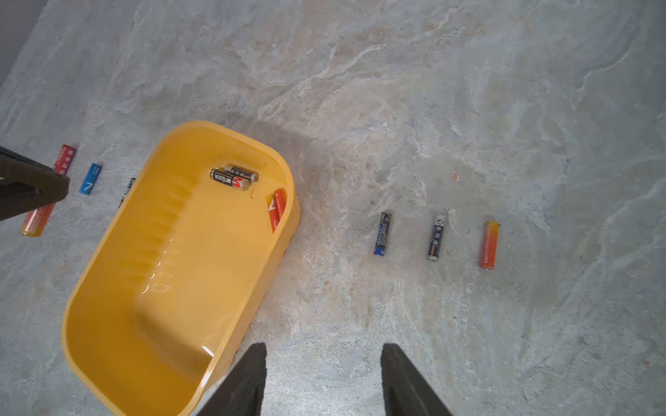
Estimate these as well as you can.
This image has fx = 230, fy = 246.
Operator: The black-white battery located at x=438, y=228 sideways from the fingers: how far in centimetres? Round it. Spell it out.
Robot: eleven centimetres right
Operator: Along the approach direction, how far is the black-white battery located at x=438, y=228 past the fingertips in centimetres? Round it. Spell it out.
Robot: fourteen centimetres
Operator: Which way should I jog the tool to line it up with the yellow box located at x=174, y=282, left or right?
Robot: left
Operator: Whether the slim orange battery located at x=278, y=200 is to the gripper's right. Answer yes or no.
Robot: no
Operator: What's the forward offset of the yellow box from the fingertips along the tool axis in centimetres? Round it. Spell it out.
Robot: sixteen centimetres
